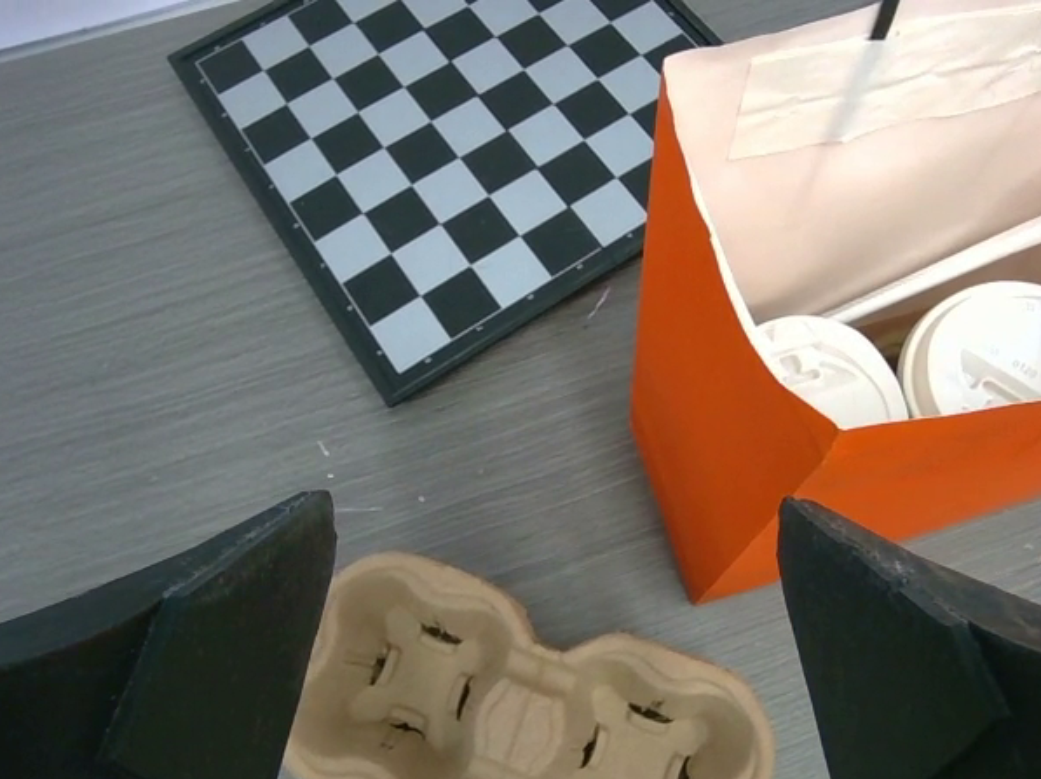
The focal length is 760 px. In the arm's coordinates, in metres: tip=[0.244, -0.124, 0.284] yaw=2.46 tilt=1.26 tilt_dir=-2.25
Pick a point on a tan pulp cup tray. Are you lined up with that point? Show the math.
Tan pulp cup tray: at (600, 739)
Going straight down, the gripper lands at: (572, 648)
Error right in the picture ≈ 0.014 m
Error up in the picture ≈ -0.044 m
Picture right, in the arm's axes = (cos(yaw), sin(yaw)) = (cos(2.46), sin(2.46)) = (-0.777, 0.630)
Picture up, in the arm's axes = (-sin(yaw), cos(yaw)) = (-0.630, -0.777)
Move = error right × picture right + error up × picture up = 0.014 × (-0.777, 0.630) + (-0.044) × (-0.630, -0.777) = (0.017, 0.043) m
Target = tip + move = (0.244, -0.124) + (0.017, 0.043) = (0.261, -0.081) m
Length of the move = √(0.017² + 0.043²) = 0.046 m
Lined up (within 0.02 m)? 0.046 ≥ 0.02, so no
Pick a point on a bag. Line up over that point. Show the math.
Bag: at (857, 152)
Going straight down, the gripper lands at: (572, 648)
Error right in the picture ≈ 0.098 m
Error up in the picture ≈ 0.138 m
Picture right, in the arm's axes = (cos(yaw), sin(yaw)) = (cos(2.46), sin(2.46)) = (-0.777, 0.630)
Picture up, in the arm's axes = (-sin(yaw), cos(yaw)) = (-0.630, -0.777)
Move = error right × picture right + error up × picture up = 0.098 × (-0.777, 0.630) + 0.138 × (-0.630, -0.777) = (-0.163, -0.045) m
Target = tip + move = (0.244, -0.124) + (-0.163, -0.045) = (0.081, -0.169) m
Length of the move = √((-0.163)² + (-0.045)²) = 0.169 m
Lined up before moving (within 0.02 m)? 0.169 ≥ 0.02, so no
